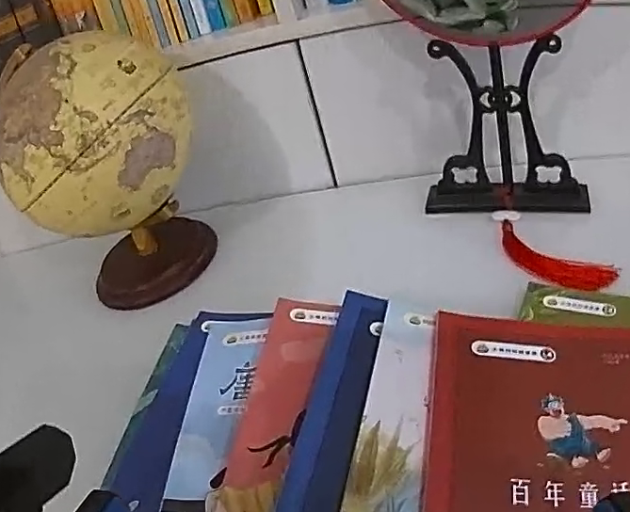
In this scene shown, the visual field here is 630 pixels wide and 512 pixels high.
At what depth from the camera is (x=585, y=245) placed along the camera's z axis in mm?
478

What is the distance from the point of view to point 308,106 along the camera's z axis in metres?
0.602

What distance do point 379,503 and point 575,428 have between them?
0.425ft

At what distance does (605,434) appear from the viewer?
310 mm

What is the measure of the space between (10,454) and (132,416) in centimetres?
32.1

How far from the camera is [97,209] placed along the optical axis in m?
0.472

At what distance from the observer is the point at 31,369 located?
0.539 m

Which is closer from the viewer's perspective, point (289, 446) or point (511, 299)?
point (289, 446)

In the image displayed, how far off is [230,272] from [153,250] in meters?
0.096

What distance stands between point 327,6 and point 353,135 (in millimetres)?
143

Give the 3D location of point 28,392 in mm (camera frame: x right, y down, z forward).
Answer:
(-283, 125, 510)

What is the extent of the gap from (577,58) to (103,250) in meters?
0.581

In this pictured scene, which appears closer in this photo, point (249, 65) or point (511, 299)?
point (511, 299)

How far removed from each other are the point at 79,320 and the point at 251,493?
13.96 inches

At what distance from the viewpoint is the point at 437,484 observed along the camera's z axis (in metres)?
0.299

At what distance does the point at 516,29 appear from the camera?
44.2cm

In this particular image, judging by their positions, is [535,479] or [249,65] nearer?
[535,479]

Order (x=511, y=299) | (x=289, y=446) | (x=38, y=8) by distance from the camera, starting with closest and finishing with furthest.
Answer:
(x=289, y=446) < (x=511, y=299) < (x=38, y=8)

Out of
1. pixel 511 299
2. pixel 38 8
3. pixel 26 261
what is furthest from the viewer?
pixel 26 261

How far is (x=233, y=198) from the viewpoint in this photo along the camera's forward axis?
2.242ft

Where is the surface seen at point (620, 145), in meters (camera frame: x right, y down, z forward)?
(0.331, -0.132, 0.572)

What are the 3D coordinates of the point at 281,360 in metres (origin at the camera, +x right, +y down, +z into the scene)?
(-0.023, 0.069, 0.385)

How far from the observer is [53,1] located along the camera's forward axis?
0.592 metres
